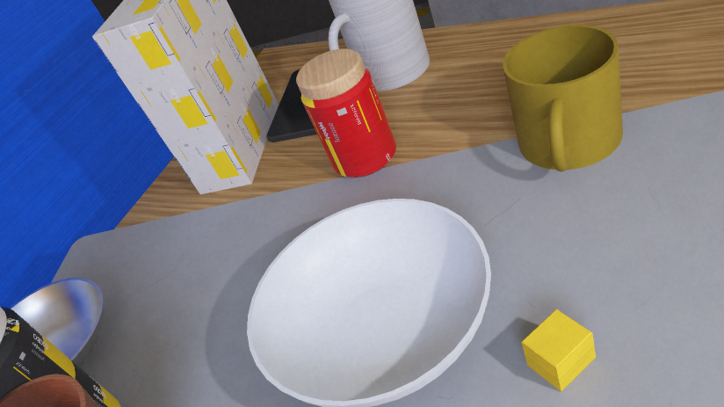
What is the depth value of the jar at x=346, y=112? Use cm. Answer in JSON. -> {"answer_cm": 51.8}
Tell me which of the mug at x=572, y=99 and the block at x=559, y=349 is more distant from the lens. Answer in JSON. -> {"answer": "mug"}
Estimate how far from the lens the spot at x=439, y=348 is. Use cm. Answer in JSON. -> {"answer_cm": 39.6}
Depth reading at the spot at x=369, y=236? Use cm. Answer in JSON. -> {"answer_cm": 47.5}
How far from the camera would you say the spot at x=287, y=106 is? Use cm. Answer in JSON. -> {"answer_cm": 70.4}
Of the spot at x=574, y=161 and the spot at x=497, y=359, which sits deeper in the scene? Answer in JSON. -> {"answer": "spot at x=574, y=161"}
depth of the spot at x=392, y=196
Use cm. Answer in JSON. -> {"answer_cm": 53.7}
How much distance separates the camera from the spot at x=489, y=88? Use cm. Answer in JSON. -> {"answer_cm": 61.1}
